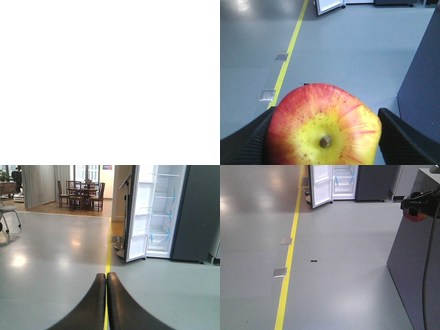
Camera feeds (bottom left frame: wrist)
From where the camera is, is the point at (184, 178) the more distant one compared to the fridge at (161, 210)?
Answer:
Nope
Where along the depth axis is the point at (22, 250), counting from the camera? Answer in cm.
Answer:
251.9
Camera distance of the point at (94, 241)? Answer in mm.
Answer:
3027
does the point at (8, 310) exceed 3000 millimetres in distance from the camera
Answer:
Nope
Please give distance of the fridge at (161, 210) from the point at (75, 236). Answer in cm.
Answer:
165.0
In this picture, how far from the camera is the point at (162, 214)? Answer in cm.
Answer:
270.3
